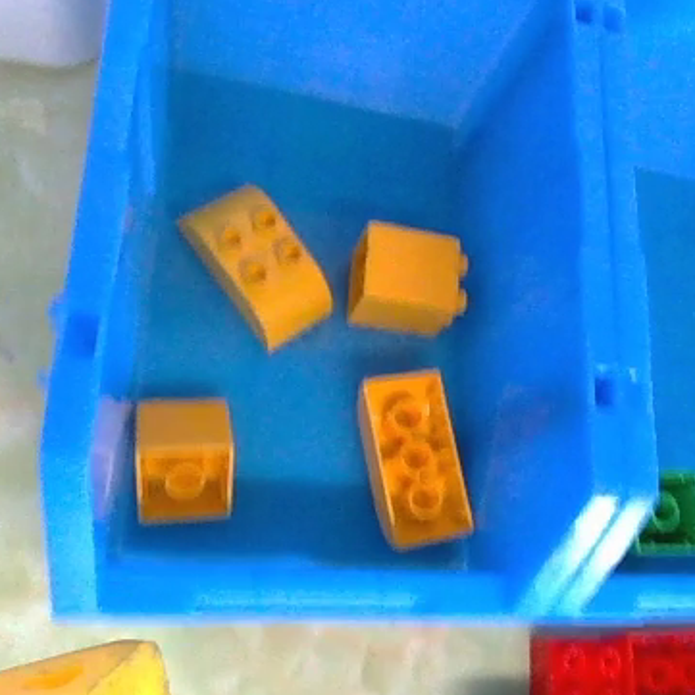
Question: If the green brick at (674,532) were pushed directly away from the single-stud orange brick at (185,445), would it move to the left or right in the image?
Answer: Right.

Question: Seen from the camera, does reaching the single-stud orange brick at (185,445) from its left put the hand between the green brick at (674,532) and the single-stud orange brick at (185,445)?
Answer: No.

